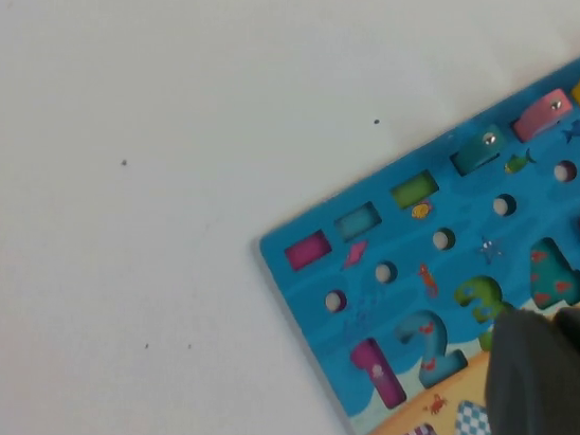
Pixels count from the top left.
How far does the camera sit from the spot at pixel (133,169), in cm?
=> 40.4 cm
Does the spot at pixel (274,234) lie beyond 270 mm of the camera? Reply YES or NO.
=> YES
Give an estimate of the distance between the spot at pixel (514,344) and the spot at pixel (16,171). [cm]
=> 37.6 cm
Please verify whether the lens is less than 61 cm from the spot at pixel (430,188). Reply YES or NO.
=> YES
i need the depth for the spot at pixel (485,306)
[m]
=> 0.360 m
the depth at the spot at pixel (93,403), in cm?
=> 38.1 cm
